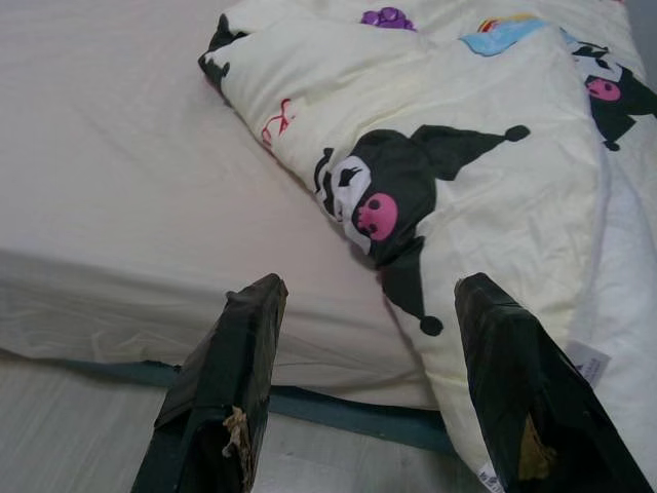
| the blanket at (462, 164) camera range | 32.5 cm |
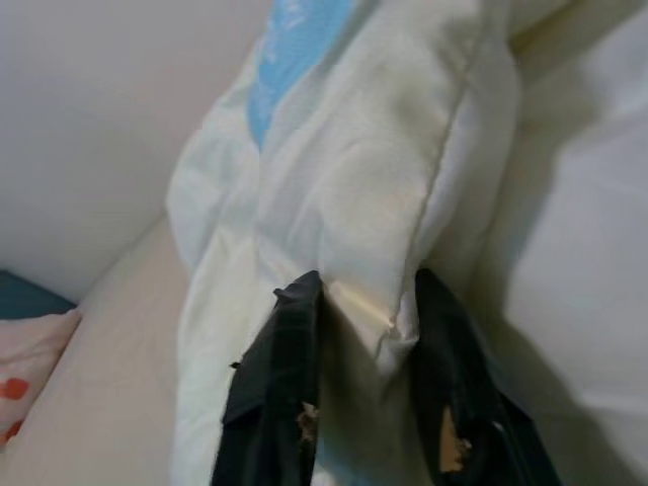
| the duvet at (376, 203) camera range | 8.6 cm |
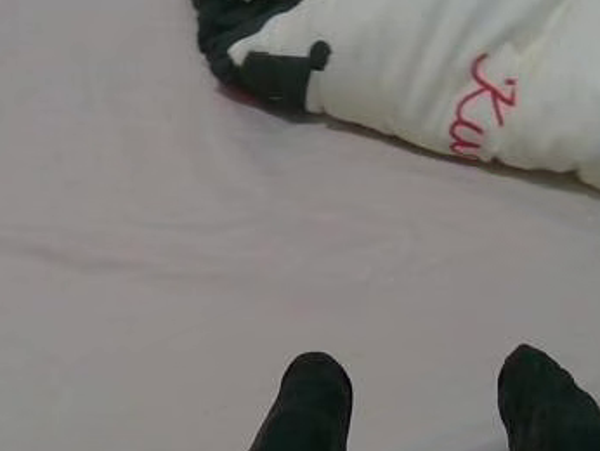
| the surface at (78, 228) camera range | 47.5 cm |
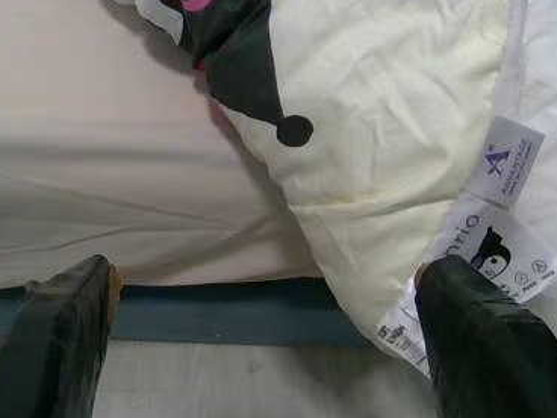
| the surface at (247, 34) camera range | 30.7 cm |
